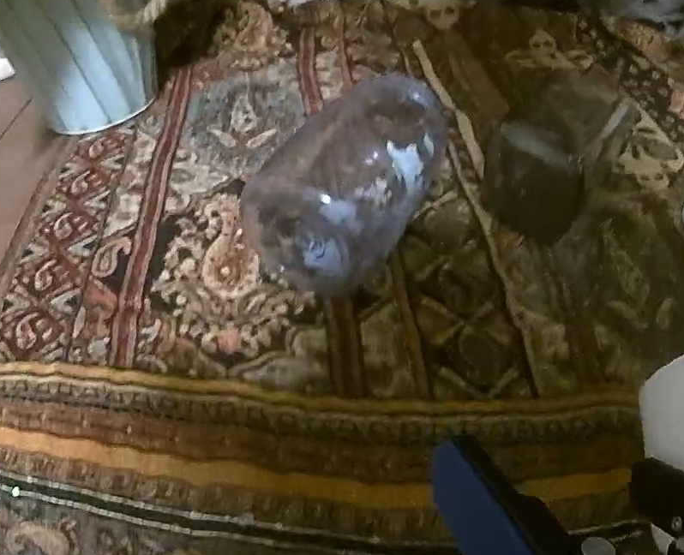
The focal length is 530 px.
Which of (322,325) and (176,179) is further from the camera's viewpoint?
(176,179)

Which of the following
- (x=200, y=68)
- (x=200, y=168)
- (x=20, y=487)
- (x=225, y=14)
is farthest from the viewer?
(x=225, y=14)

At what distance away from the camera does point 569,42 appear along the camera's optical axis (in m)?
0.460

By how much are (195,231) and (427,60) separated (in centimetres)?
26.4

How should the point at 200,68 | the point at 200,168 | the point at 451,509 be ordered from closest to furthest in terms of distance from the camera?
the point at 451,509
the point at 200,168
the point at 200,68

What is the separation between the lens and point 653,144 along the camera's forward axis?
1.155 ft

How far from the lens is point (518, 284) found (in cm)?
25.9

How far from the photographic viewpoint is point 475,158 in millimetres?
329

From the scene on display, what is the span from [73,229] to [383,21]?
1.113 feet

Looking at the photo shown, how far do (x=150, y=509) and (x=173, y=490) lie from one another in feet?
0.040

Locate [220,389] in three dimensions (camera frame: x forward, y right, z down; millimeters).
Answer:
(217, -51, 48)

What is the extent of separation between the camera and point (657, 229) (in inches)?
11.44

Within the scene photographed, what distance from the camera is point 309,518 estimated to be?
0.183 meters

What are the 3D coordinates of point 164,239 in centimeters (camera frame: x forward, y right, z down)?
(27.8, -9.7, -2.1)

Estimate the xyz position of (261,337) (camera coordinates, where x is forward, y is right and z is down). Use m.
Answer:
(0.235, -0.036, 0.027)

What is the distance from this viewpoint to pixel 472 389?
22.1 centimetres

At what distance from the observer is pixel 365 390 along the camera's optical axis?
22.0 cm

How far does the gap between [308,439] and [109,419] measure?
0.086 meters

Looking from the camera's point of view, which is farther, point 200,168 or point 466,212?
point 200,168

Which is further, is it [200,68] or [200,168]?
[200,68]

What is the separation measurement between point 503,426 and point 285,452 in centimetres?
9.2

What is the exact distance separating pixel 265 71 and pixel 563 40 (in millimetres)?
302

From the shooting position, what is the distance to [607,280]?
0.860ft
